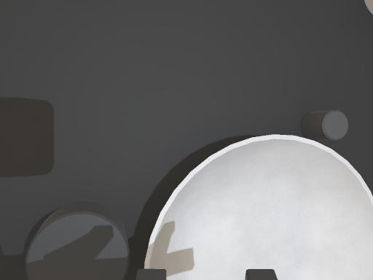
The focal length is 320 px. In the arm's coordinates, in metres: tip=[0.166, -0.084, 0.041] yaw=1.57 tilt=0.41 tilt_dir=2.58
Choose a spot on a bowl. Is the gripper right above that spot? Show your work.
Bowl: pixel (267, 215)
Going straight down, the gripper lands at: (164, 215)
Gap right in the image ≈ 0.085 m
Gap up in the image ≈ -0.013 m
Image right, in the arm's axes = (cos(yaw), sin(yaw)) = (cos(1.57), sin(1.57)) = (0.001, 1.000)
Image up, in the arm's axes = (-sin(yaw), cos(yaw)) = (-1.000, 0.001)
Move = gap right × image right + gap up × image up = 0.085 × (0.001, 1.000) + (-0.013) × (-1.000, 0.001) = (0.013, 0.085) m
New position = tip + move = (0.166, -0.084) + (0.013, 0.085) = (0.179, 0.001) m
Distance to move = √(0.013² + 0.085²) = 0.086 m
Lined up (within 0.02 m)? 0.086 ≥ 0.02, so no
